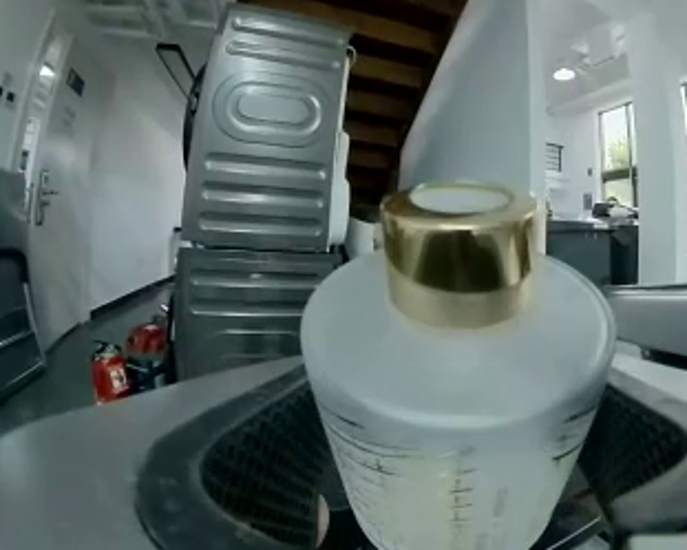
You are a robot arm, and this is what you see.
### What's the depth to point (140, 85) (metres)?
Somewhere near 2.854 m.

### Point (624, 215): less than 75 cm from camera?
No

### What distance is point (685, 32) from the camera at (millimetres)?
Approximately 1091 mm.

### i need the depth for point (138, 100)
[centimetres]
Maybe 292.0 cm.

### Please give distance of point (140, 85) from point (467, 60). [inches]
Best guess: 121.1 in.

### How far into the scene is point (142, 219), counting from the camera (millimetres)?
Its depth is about 3692 mm.

